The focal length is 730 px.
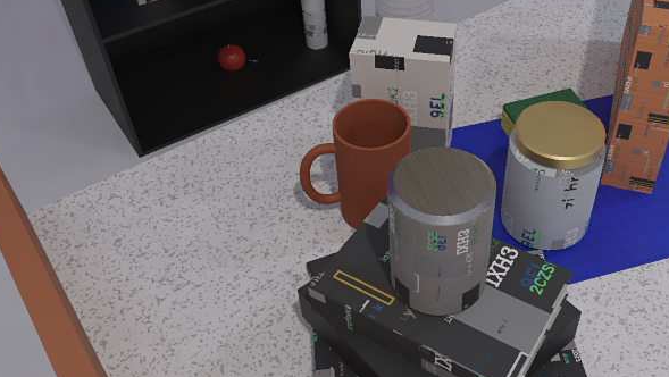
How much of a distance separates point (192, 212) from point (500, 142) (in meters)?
0.345

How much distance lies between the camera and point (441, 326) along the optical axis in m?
0.537

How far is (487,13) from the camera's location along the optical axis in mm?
998

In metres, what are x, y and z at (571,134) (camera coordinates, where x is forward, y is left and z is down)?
(0.629, -0.210, -0.048)

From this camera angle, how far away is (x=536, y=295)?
54.8 centimetres

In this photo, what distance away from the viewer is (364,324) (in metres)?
0.559

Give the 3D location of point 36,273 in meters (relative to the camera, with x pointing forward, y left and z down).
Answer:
(0.517, 0.201, 0.057)

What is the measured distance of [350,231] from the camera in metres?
0.739

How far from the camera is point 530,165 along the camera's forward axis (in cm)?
63.1

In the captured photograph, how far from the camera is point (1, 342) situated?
1.429 metres

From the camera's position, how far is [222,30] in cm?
204.7

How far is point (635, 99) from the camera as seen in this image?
66.4 cm

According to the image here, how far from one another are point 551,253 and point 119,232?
1.421ft

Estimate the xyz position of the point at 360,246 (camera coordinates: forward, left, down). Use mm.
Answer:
(596, -22, 48)
